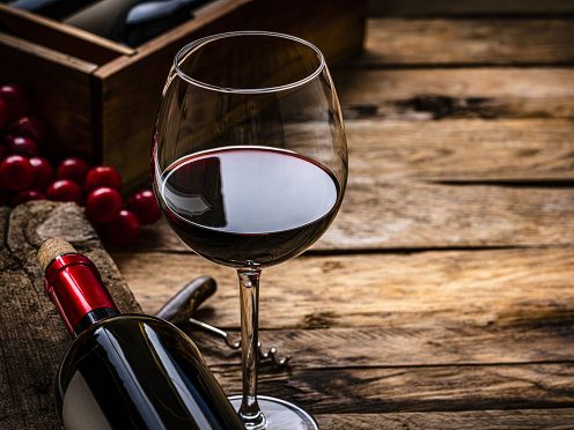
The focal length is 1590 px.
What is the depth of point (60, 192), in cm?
115.2
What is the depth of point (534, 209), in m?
1.254
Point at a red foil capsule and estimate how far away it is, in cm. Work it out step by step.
Position in the image: (76, 289)
Endpoints: (60, 256), (90, 323)
Span in pixels = sqrt((90 - 60)^2 + (323 - 256)^2) = 73 px
Actual span ≈ 3.9 cm
Distance from the camera = focal length * actual span / span in pixels = 1590 * 3.9 / 73 = 84.9 cm
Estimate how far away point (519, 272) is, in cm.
115.5
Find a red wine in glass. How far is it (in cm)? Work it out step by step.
Position in the image: (249, 202)
Endpoints: (161, 200), (337, 207)
Span in pixels = sqrt((337 - 161)^2 + (207 - 200)^2) = 176 px
Actual span ≈ 9.0 cm
Distance from the camera = focal length * actual span / span in pixels = 1590 * 9.0 / 176 = 81.3 cm
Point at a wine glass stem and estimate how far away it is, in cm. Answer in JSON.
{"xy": [250, 349], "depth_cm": 89.0}
